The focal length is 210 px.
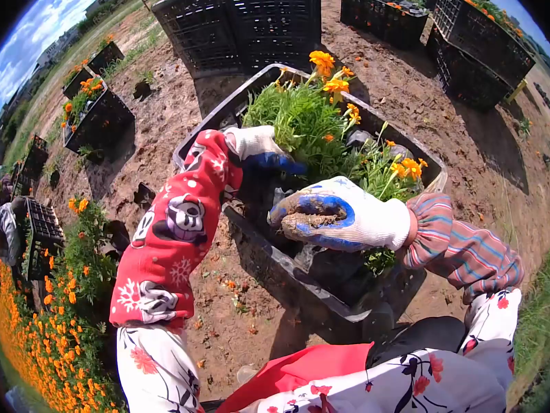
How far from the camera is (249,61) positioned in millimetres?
718

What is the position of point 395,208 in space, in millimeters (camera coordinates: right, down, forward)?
(131, 0, 203)

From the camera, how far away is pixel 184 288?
230mm

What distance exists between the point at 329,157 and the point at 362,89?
1.836 feet

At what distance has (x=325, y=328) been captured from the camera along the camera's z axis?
1.651 feet

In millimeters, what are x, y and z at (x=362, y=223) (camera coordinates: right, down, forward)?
(84, 16, 190)

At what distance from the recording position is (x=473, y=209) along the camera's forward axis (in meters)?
0.507

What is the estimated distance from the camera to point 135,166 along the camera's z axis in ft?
2.433

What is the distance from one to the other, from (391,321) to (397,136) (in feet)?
1.532

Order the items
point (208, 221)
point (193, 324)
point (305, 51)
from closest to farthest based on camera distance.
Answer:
point (208, 221), point (193, 324), point (305, 51)

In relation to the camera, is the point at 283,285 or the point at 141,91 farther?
the point at 141,91

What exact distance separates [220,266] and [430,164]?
1.982ft

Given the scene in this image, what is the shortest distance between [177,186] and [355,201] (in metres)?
0.192

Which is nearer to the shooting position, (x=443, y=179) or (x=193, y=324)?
(x=443, y=179)

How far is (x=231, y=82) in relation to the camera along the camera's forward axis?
0.776 m

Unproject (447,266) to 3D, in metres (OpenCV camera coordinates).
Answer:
(0.222, 0.072, 0.194)

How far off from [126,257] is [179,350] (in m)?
0.109

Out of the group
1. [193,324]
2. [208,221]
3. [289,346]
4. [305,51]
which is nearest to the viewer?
[208,221]

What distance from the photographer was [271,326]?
1.733ft

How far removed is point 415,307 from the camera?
46.9cm

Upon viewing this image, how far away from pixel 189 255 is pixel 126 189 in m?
0.735

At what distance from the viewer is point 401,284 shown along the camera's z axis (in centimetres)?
49.6
